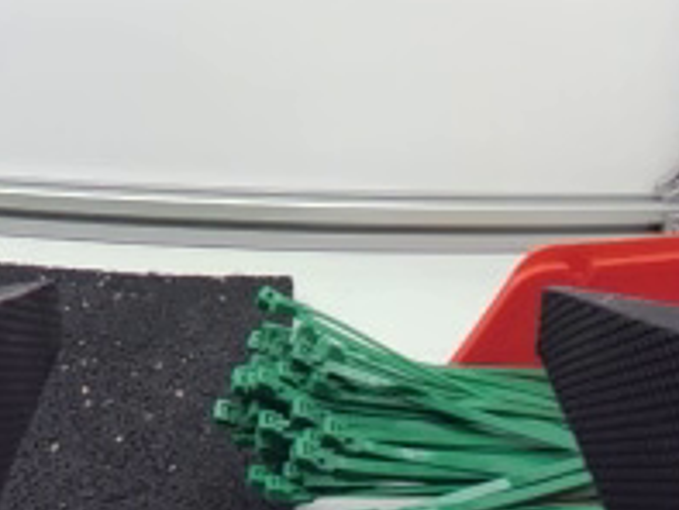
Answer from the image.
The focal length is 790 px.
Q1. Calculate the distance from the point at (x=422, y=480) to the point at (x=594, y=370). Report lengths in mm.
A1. It's about 170 mm.

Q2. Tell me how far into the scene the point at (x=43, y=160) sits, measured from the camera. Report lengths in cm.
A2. 62.8 cm.

